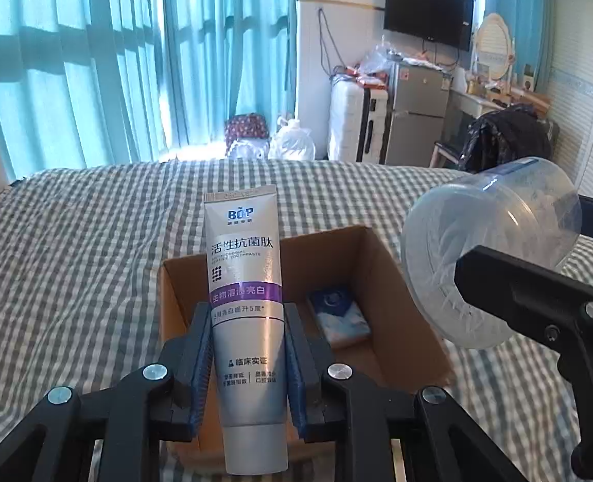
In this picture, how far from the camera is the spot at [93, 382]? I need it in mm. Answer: 253
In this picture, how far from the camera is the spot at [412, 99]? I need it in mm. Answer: 1714
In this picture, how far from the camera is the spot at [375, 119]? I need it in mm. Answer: 1741
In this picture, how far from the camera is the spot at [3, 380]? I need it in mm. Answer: 231
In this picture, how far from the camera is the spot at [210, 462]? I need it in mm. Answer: 170
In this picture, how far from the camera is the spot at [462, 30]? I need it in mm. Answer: 1697
